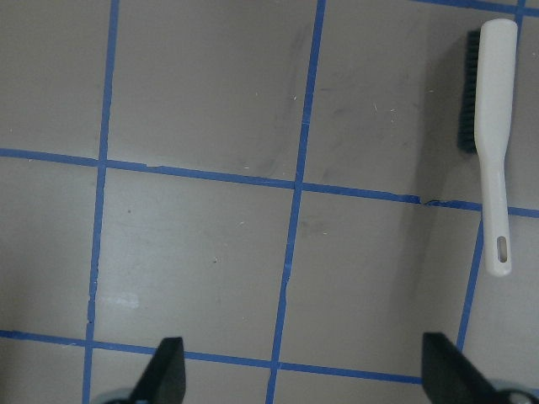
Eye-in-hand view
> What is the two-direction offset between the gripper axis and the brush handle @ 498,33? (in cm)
right by 22.8; up by 21.2
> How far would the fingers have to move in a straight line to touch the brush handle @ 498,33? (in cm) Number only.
41.8
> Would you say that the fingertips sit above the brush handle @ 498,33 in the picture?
no
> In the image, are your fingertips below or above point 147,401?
above
